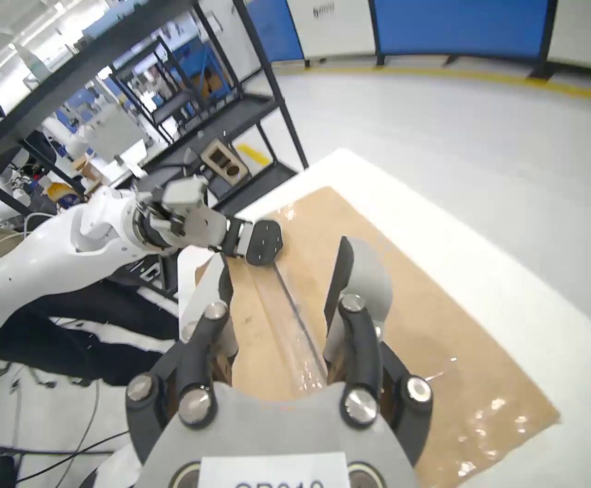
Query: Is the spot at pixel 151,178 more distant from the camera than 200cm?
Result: No.
